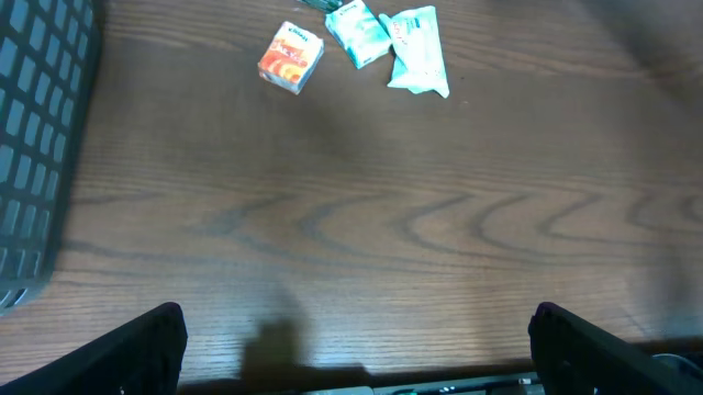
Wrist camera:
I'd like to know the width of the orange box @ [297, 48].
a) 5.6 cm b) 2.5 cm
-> a
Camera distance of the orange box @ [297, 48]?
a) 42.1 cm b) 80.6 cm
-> a
